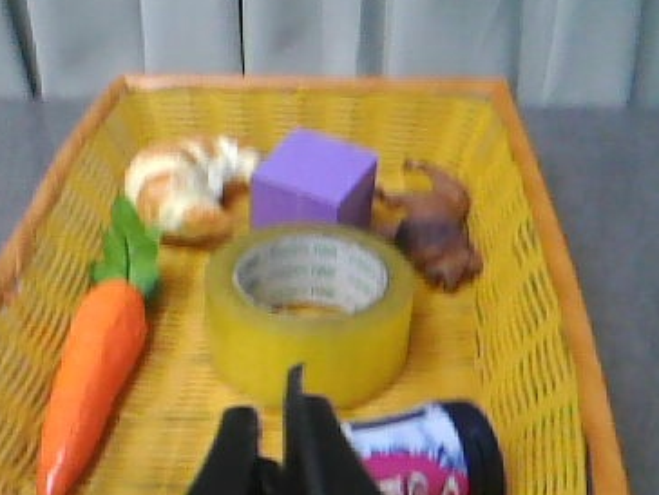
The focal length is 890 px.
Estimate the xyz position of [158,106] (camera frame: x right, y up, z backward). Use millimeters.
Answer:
(-122, 101, -626)

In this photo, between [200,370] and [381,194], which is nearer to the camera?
[200,370]

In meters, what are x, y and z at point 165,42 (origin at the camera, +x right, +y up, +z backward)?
(-0.144, 0.180, -0.772)

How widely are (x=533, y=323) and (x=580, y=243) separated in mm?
165

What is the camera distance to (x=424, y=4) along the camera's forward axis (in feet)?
2.459

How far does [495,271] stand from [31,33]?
495mm

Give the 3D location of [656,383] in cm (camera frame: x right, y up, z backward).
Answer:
(17.2, -7.2, -49.2)

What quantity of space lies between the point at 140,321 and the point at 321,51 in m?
0.389

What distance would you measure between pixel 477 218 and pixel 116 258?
22.6cm

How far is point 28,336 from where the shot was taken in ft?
1.490

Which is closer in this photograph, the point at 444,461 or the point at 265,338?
the point at 444,461

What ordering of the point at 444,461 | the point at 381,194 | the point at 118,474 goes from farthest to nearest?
the point at 381,194 > the point at 118,474 > the point at 444,461

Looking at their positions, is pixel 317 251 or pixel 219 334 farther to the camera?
pixel 317 251

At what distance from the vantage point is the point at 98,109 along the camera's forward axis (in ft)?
1.947

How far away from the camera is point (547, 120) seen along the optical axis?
2.517 ft

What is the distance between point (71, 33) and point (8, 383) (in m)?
0.440

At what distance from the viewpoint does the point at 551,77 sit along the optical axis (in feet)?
2.569

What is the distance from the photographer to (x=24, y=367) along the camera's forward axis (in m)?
0.439

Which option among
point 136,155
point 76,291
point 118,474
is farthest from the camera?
point 136,155

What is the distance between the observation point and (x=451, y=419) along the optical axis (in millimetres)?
386

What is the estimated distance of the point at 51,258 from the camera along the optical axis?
50.3cm

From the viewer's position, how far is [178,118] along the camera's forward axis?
0.631 m
